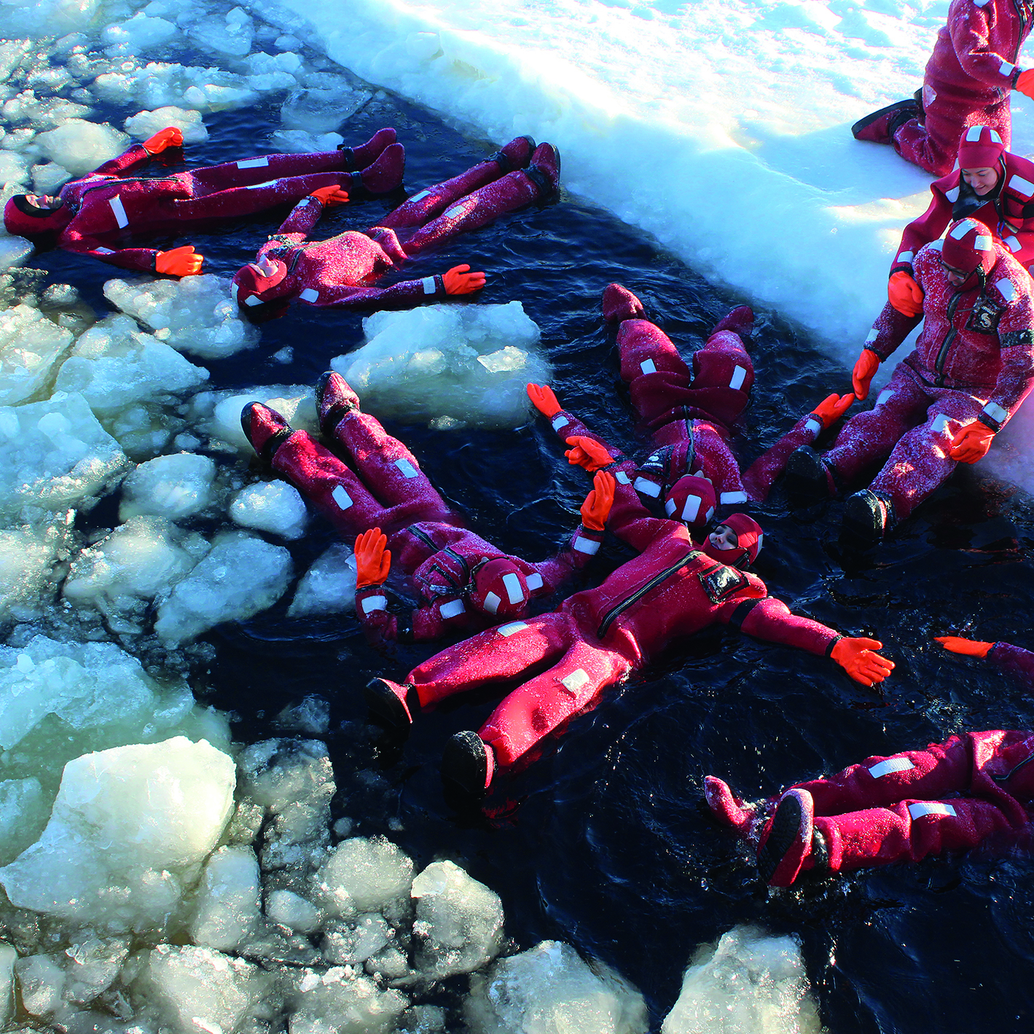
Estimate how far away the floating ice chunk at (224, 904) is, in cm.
368.8
